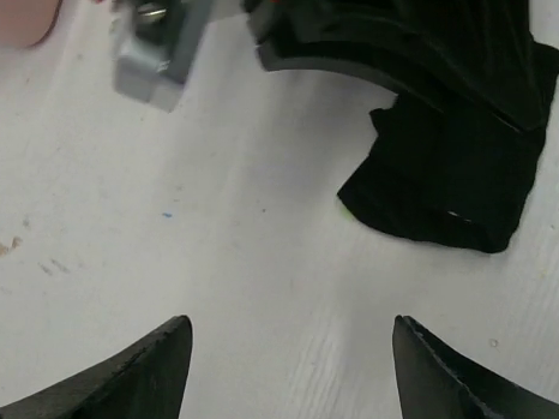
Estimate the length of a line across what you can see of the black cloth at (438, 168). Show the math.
Physical size ~ 8.1 cm
Edges: (370, 153), (530, 190)
Size in pixels = sqrt((530 - 370)**2 + (190 - 153)**2) = 164 px
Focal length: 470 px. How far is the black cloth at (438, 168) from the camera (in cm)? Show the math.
Depth = focal length * physical size / size in pixels = 470 * 8.1 / 164 = 23.2 cm
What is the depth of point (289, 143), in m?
0.273
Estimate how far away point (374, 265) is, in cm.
25.2
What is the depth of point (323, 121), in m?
0.269
